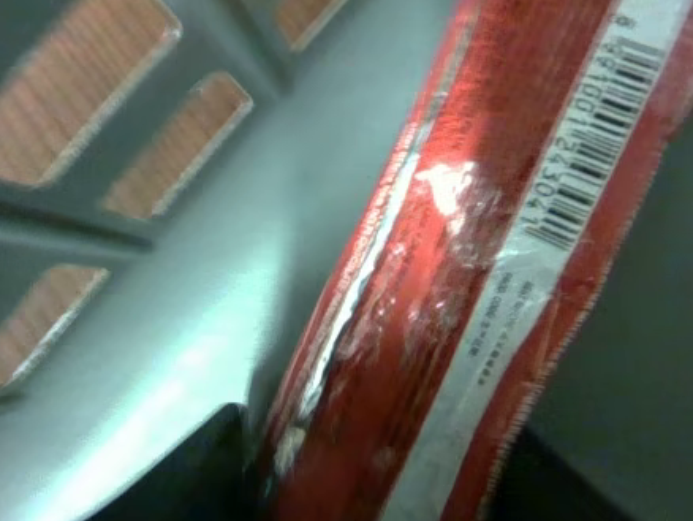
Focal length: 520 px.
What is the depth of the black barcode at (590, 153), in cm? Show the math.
Actual size: about 3.2 cm
Edges: (547, 241), (645, 44)
Apparent size = sqrt((645 - 547)^2 + (241 - 44)^2) = 220 px
Depth = focal length * actual size / apparent size = 520 * 3.2 / 220 = 7.6 cm
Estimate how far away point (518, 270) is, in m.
0.071
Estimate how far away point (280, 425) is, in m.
0.076
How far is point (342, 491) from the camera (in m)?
0.070
